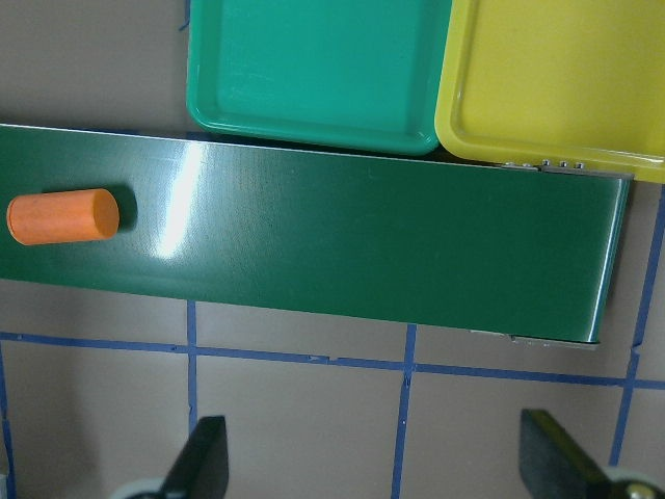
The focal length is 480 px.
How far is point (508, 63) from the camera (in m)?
0.463
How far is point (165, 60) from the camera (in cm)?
48.9
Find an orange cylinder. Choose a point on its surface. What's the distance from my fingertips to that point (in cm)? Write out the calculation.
Where the fingertips would meet: pixel (370, 423), depth: about 16.0 cm
Orange cylinder: pixel (75, 215), depth: about 42.4 cm
Forward = object depth - fingertip depth = 42.4 - 16.0 = 26.4 cm
Right of the fingertips: about -24.0 cm
Down from the fingertips: about -8.7 cm
Distance = sqrt(forward^2 + right^2 + down^2) = sqrt(26.4^2 + (-24.0)^2 + (-8.7)^2) = 36.7 cm
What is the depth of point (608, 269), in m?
0.426
